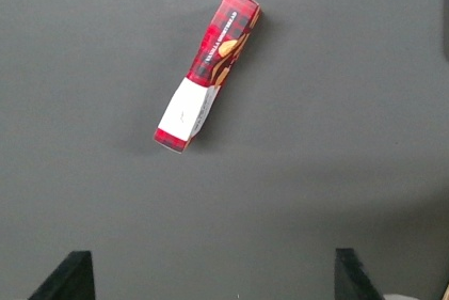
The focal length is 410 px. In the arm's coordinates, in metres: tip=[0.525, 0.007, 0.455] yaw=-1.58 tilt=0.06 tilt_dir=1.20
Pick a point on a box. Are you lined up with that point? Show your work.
Box: at (209, 69)
Where the gripper would land: (250, 111)
Gap right in the picture ≈ -0.049 m
Gap up in the picture ≈ 0.063 m
Picture right, in the arm's axes = (cos(yaw), sin(yaw)) = (cos(-1.58), sin(-1.58)) = (-0.009, -1.000)
Picture up, in the arm's axes = (-sin(yaw), cos(yaw)) = (1.000, -0.009)
Move = gap right · picture right + gap up · picture up = -0.049 · (-0.009, -1.000) + 0.063 · (1.000, -0.009) = (0.063, 0.048) m
Goal = tip + move = (0.525, 0.007) + (0.063, 0.048) = (0.588, 0.055) m
Length of the move = √(0.063² + 0.048²) = 0.079 m
Lined up (within 0.02 m)? 0.079 ≥ 0.02, so no
